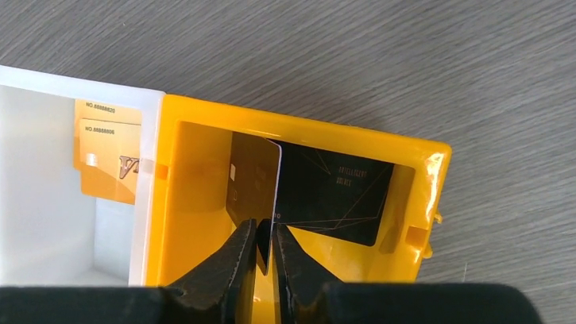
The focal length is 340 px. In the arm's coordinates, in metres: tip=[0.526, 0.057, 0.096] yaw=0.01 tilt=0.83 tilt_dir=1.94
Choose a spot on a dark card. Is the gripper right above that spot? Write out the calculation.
Dark card: pixel (253, 179)
Where the gripper would land: (297, 209)
Gap right in the image ≈ -0.010 m
Gap up in the image ≈ 0.020 m
Image right, in the arm's axes = (cos(yaw), sin(yaw)) = (cos(0.01), sin(0.01)) = (1.000, 0.010)
Image up, in the arm's axes = (-sin(yaw), cos(yaw)) = (-0.010, 1.000)
Move = gap right * image right + gap up * image up = -0.010 * (1.000, 0.010) + 0.020 * (-0.010, 1.000) = (-0.010, 0.020) m
Target = tip + move = (0.526, 0.057) + (-0.010, 0.020) = (0.516, 0.077) m
Distance to move = sqrt((-0.010)^2 + 0.020^2) = 0.022 m
Lined up (within 0.02 m)? 0.022 >= 0.02, so no
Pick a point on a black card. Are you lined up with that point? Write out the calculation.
Black card: pixel (338, 194)
Where the gripper would land: (297, 209)
Gap right in the image ≈ 0.024 m
Gap up in the image ≈ 0.010 m
Image right, in the arm's axes = (cos(yaw), sin(yaw)) = (cos(0.01), sin(0.01)) = (1.000, 0.010)
Image up, in the arm's axes = (-sin(yaw), cos(yaw)) = (-0.010, 1.000)
Move = gap right * image right + gap up * image up = 0.024 * (1.000, 0.010) + 0.010 * (-0.010, 1.000) = (0.024, 0.010) m
Target = tip + move = (0.526, 0.057) + (0.024, 0.010) = (0.550, 0.067) m
Distance to move = sqrt(0.024^2 + 0.010^2) = 0.026 m
Lined up (within 0.02 m)? 0.026 >= 0.02, so no
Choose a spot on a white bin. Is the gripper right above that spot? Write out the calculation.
White bin: pixel (32, 183)
Where the gripper would land: (297, 209)
Gap right in the image ≈ -0.167 m
Gap up in the image ≈ 0.013 m
Image right, in the arm's axes = (cos(yaw), sin(yaw)) = (cos(0.01), sin(0.01)) = (1.000, 0.010)
Image up, in the arm's axes = (-sin(yaw), cos(yaw)) = (-0.010, 1.000)
Move = gap right * image right + gap up * image up = -0.167 * (1.000, 0.010) + 0.013 * (-0.010, 1.000) = (-0.167, 0.011) m
Target = tip + move = (0.526, 0.057) + (-0.167, 0.011) = (0.359, 0.068) m
Distance to move = sqrt((-0.167)^2 + 0.011^2) = 0.167 m
Lined up (within 0.02 m)? 0.167 >= 0.02, so no
